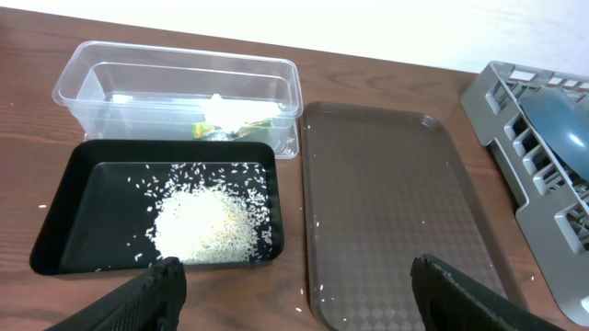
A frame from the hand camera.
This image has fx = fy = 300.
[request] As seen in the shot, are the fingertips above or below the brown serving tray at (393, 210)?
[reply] Below
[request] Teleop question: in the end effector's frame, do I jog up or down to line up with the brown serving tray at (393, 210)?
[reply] Down
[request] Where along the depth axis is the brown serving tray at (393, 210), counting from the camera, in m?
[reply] 0.470m
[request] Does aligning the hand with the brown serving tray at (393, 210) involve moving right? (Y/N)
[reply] Y
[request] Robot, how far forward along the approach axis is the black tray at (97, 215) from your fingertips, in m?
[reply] 0.247m
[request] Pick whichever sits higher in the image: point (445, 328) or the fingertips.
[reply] The fingertips
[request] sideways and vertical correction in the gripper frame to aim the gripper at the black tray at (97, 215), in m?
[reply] Left by 0.260m, down by 0.156m
